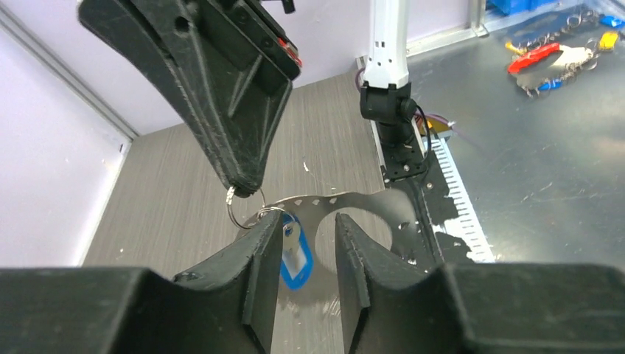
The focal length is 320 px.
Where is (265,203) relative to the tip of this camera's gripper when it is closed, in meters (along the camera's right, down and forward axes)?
(-0.092, 0.032, 0.498)

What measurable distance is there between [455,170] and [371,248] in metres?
0.520

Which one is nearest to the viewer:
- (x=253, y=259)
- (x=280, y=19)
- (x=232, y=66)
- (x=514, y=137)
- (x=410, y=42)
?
(x=253, y=259)

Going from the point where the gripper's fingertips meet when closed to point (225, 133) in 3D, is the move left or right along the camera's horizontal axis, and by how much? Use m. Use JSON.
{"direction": "left", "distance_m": 0.036}

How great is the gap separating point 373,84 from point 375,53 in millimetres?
48

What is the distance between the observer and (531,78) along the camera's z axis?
24.17 inches

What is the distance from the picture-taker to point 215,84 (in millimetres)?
150

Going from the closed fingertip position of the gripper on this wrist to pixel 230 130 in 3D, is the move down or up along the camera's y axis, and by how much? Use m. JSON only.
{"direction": "up", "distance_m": 0.040}

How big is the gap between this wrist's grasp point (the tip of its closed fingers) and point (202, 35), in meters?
0.102

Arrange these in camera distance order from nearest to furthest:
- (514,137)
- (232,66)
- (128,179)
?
(232,66)
(514,137)
(128,179)

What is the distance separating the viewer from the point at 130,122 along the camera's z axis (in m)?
0.962

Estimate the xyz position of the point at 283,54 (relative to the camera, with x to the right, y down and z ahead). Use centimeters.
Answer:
(-1.6, -7.0, 18.0)

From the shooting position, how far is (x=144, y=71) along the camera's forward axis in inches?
6.13

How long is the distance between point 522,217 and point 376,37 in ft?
1.154

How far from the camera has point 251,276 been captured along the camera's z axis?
80 mm

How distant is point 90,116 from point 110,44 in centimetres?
89.7

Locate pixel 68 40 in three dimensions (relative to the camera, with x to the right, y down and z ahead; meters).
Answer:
(-0.592, -0.335, 0.764)

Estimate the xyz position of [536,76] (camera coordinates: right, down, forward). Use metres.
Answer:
(0.437, -0.200, 0.613)

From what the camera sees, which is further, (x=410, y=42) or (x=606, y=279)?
(x=410, y=42)

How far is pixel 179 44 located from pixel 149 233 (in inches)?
26.53

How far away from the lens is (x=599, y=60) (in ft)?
1.953

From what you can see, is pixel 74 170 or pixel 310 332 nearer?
pixel 310 332

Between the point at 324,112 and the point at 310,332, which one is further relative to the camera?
the point at 324,112

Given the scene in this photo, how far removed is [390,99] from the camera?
516mm

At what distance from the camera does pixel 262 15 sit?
0.578ft

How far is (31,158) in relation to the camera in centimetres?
70.5

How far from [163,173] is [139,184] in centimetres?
7.3
